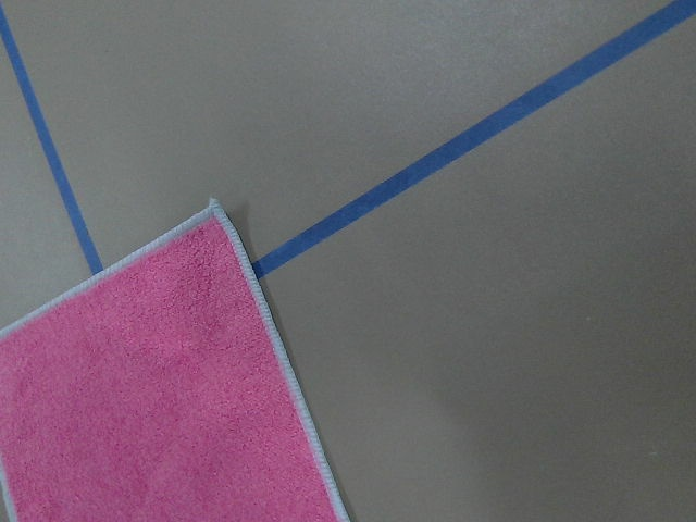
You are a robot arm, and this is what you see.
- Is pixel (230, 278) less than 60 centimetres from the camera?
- yes
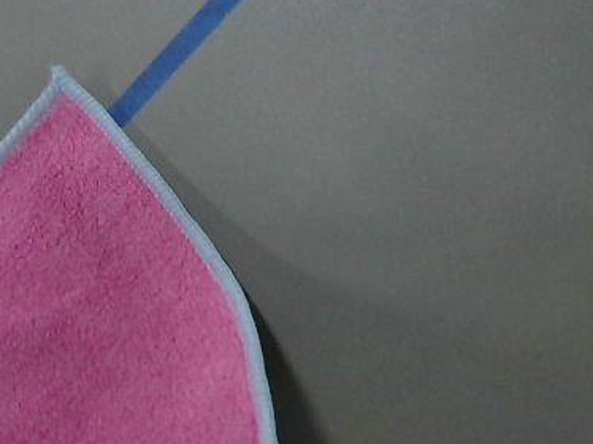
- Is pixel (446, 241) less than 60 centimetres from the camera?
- yes
